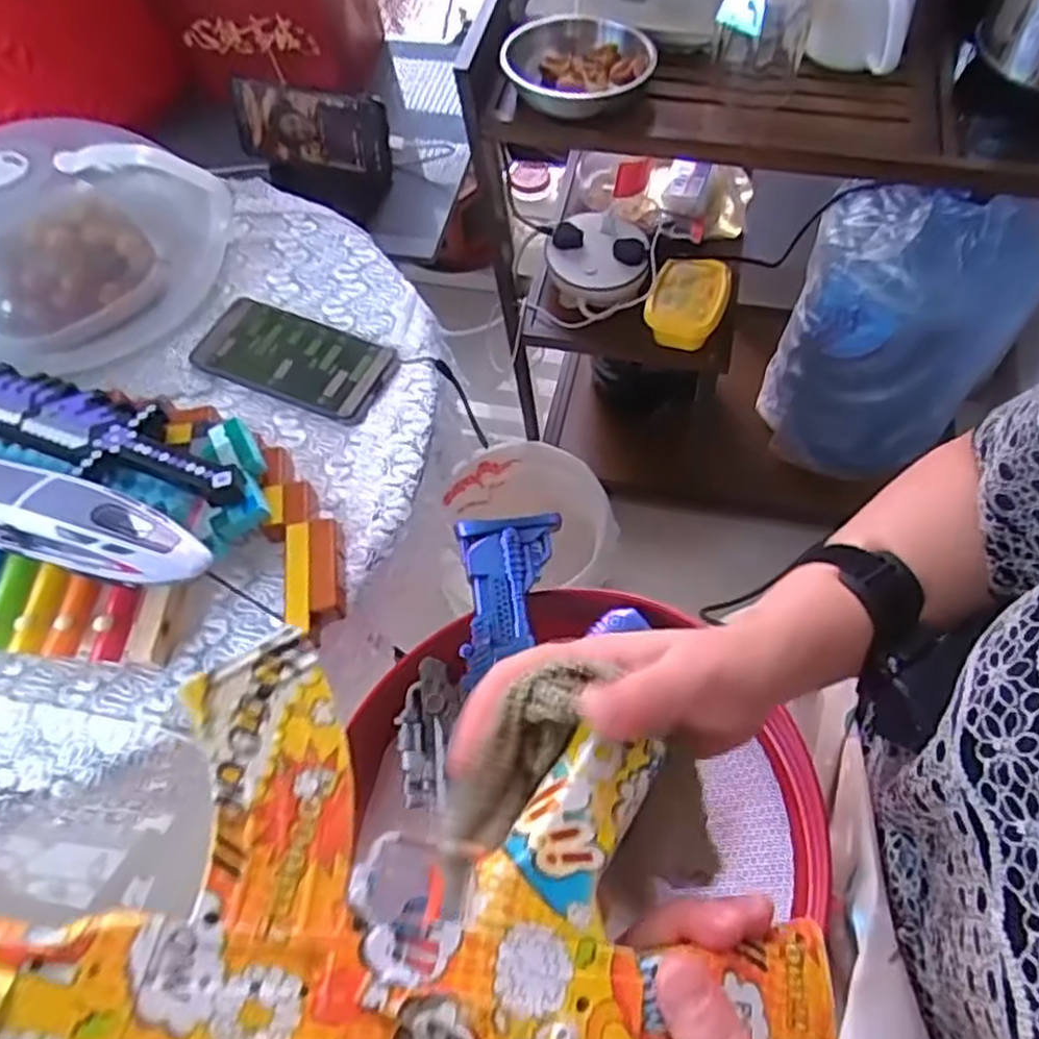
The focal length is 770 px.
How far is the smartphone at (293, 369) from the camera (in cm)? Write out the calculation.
Edge pixels: (209, 329), (381, 391)
Actual size parallel to the image plane ~ 14.1 cm
Size in the image = sqrt((381 - 209)**2 + (391 - 329)**2) = 183 px
Depth = focal length * actual size / size in the image = 770 * 14.1 / 183 = 59.3 cm
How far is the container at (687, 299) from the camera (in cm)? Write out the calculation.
Edge pixels: (687, 259), (687, 352)
Actual size parallel to the image plane ~ 9.9 cm
Size in the image = 352 - 259 = 93 px
Depth = focal length * actual size / size in the image = 770 * 9.9 / 93 = 82.0 cm
